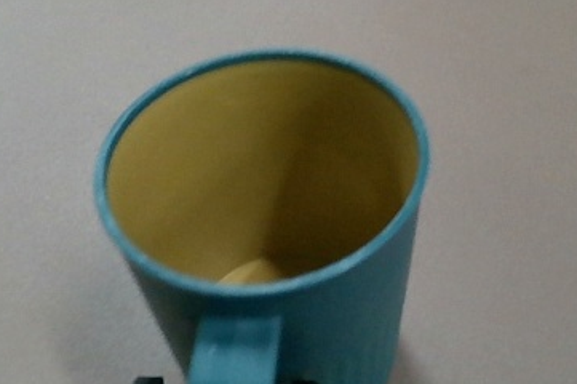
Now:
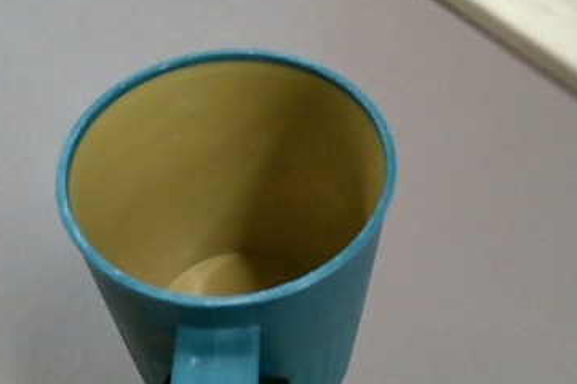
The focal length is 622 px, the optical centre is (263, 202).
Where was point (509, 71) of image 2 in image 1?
out of view
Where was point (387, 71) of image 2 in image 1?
out of view
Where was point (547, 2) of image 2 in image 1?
out of view
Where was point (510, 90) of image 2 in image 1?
out of view
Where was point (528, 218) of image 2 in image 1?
out of view
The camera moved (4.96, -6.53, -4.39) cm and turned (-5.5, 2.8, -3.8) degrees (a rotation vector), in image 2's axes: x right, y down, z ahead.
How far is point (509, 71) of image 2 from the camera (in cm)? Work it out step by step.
Same point in image 1: out of view, so can't triangulate
Depth ≈ 39.2 cm
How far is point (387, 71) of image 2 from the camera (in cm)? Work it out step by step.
Same point in image 1: out of view, so can't triangulate
Depth ≈ 39.5 cm
